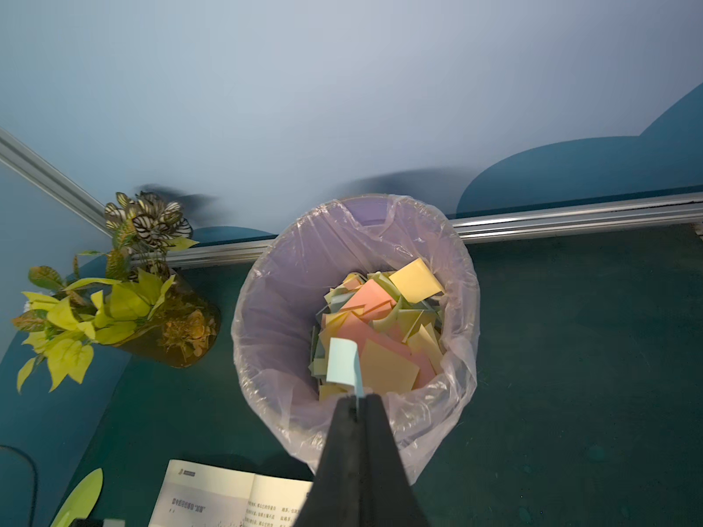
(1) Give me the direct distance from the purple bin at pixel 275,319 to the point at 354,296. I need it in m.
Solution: Looks like 0.111 m.
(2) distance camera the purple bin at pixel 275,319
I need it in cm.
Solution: Maybe 36.9 cm.
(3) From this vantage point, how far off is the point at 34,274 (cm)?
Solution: Maybe 48.1 cm.
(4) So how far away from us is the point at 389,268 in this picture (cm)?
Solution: Its depth is about 43.3 cm.
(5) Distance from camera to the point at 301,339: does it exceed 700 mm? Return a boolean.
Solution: false
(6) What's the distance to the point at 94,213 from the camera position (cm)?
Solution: It's 64.4 cm away.
